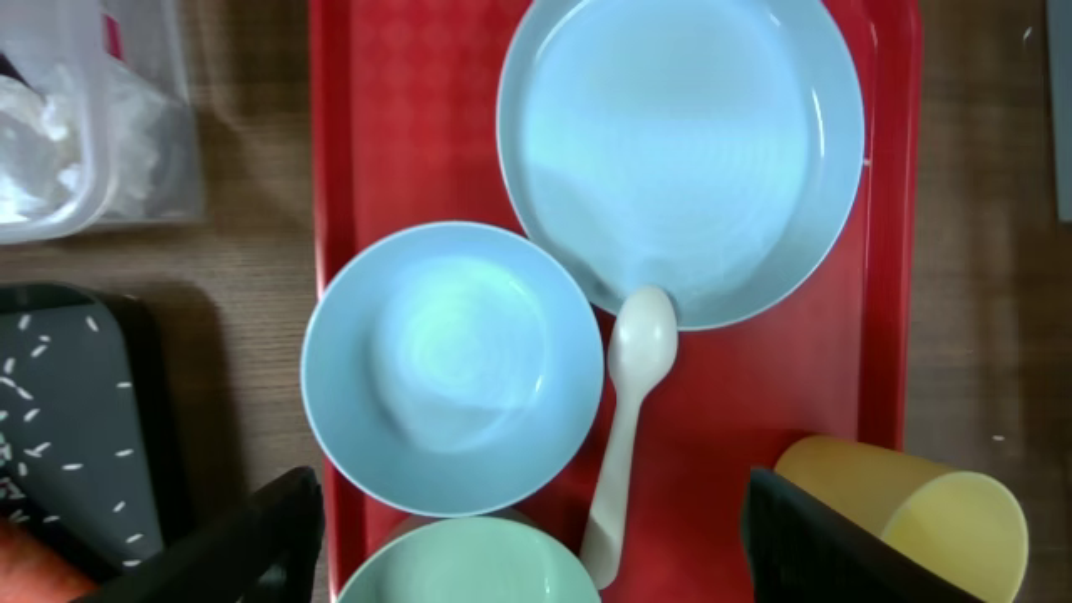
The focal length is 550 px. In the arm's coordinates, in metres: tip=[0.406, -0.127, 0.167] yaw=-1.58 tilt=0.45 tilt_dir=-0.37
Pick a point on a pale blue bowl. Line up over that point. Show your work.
Pale blue bowl: pixel (453, 354)
Where the gripper would land: (474, 360)
Offset right in the image: about -0.010 m
Offset up in the image: about 0.003 m
Image right, in the arm's axes = (cos(yaw), sin(yaw)) = (cos(-1.58), sin(-1.58)) = (-0.009, -1.000)
Image up, in the arm's axes = (-sin(yaw), cos(yaw)) = (1.000, -0.009)
Move = offset right * image right + offset up * image up = -0.010 * (-0.009, -1.000) + 0.003 * (1.000, -0.009) = (0.003, 0.010) m
New position = tip + move = (0.406, -0.127) + (0.003, 0.010) = (0.409, -0.117) m
Distance to move = sqrt(0.003^2 + 0.010^2) = 0.010 m
Lined up before the move (within 0.02 m)? 0.010 < 0.02, so yes
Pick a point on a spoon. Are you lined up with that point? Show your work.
Spoon: pixel (642, 354)
Where the gripper would land: (474, 360)
Offset right in the image: about 0.075 m
Offset up in the image: about 0.006 m
Image right, in the arm's axes = (cos(yaw), sin(yaw)) = (cos(-1.58), sin(-1.58)) = (-0.009, -1.000)
Image up, in the arm's axes = (-sin(yaw), cos(yaw)) = (1.000, -0.009)
Move = offset right * image right + offset up * image up = 0.075 * (-0.009, -1.000) + 0.006 * (1.000, -0.009) = (0.005, -0.075) m
New position = tip + move = (0.406, -0.127) + (0.005, -0.075) = (0.411, -0.202) m
Distance to move = sqrt(0.005^2 + (-0.075)^2) = 0.075 m
Lined up (within 0.02 m)? 0.075 >= 0.02, so no
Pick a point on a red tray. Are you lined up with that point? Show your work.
Red tray: pixel (779, 377)
Where the gripper would land: (474, 360)
Offset right in the image: about 0.165 m
Offset up in the image: about -0.012 m
Image right, in the arm's axes = (cos(yaw), sin(yaw)) = (cos(-1.58), sin(-1.58)) = (-0.009, -1.000)
Image up, in the arm's axes = (-sin(yaw), cos(yaw)) = (1.000, -0.009)
Move = offset right * image right + offset up * image up = 0.165 * (-0.009, -1.000) + (-0.012) * (1.000, -0.009) = (-0.013, -0.165) m
New position = tip + move = (0.406, -0.127) + (-0.013, -0.165) = (0.393, -0.292) m
Distance to move = sqrt((-0.013)^2 + (-0.165)^2) = 0.166 m
Lined up (within 0.02 m)? 0.166 >= 0.02, so no
